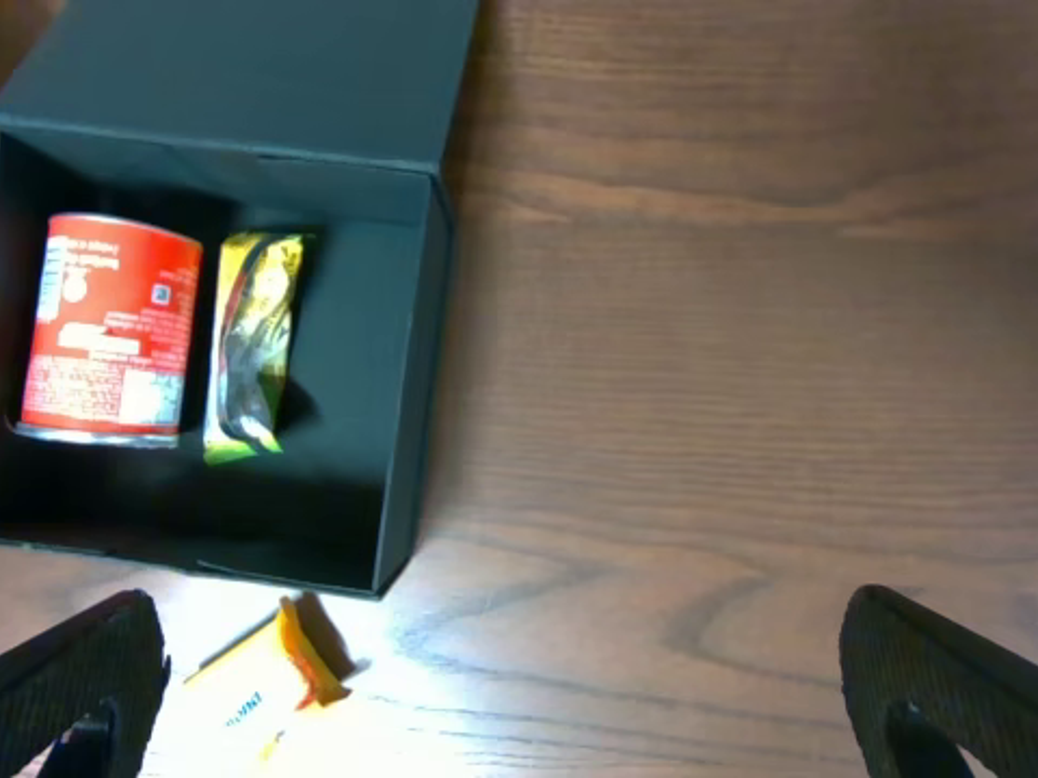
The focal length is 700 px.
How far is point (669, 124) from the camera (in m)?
0.370
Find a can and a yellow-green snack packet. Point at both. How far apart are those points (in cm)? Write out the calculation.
Can: at (120, 273), depth ≈ 31.1 cm
Yellow-green snack packet: at (260, 256), depth ≈ 33.7 cm
Offset across the image ≈ 5.6 cm
Depth offset = 33.7 − 31.1 = 2.6 cm
Distance = √(offset across the image² + depth offset²) = √(5.6² + 2.6²) = 6.2 cm
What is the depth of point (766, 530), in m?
0.359
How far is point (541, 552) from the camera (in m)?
0.364
